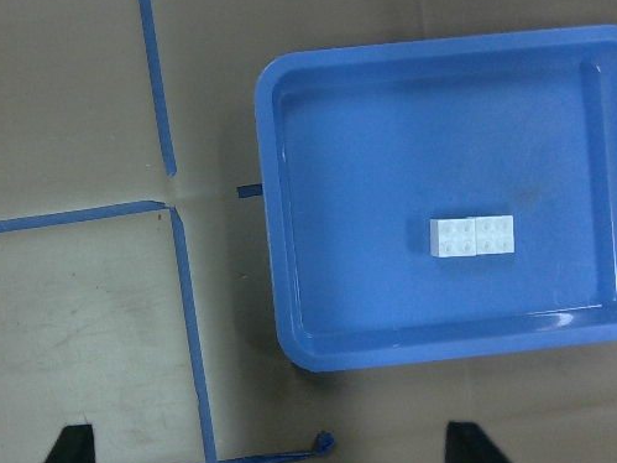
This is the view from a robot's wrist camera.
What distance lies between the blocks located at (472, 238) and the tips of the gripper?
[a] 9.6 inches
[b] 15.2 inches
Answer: b
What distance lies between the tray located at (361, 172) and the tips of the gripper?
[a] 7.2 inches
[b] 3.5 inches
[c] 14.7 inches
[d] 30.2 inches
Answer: c
